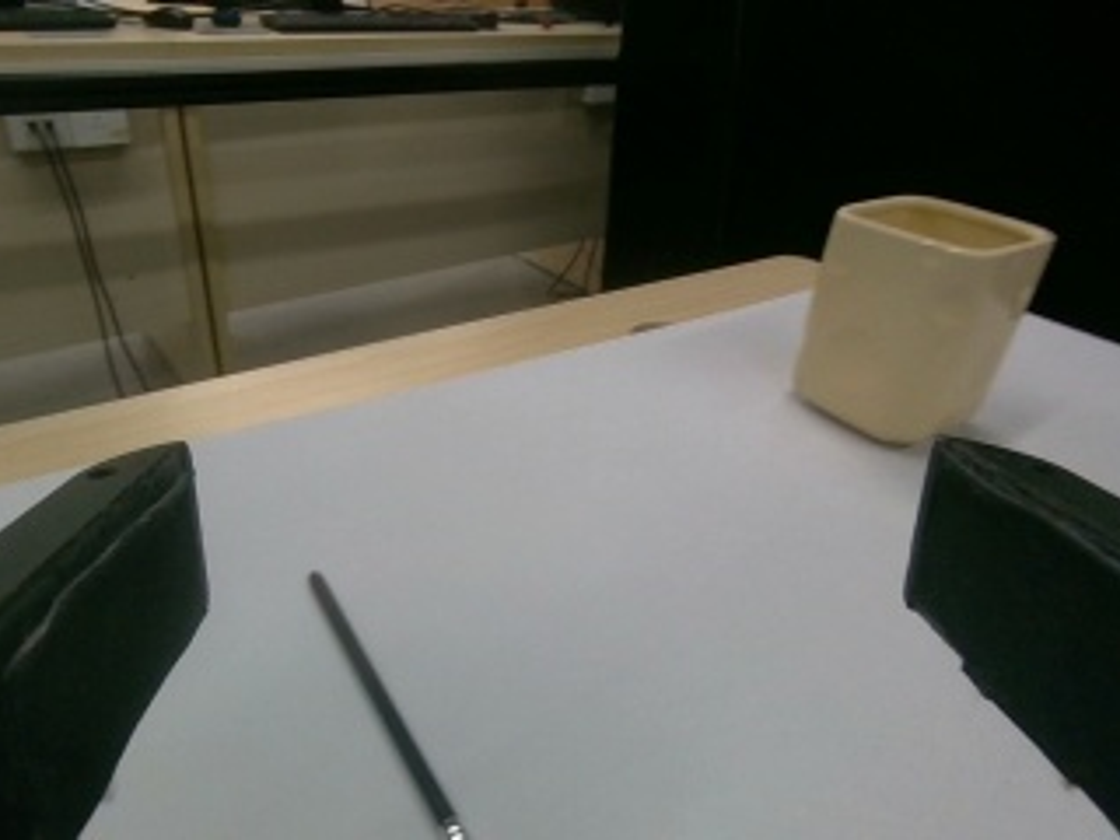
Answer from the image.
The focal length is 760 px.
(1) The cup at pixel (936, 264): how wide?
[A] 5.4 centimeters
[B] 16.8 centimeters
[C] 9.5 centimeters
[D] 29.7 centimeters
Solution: C
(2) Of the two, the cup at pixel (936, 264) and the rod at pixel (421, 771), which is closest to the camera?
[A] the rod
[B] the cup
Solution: A
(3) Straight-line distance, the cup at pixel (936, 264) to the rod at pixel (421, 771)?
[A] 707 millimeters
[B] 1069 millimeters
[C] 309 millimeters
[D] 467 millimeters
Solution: C
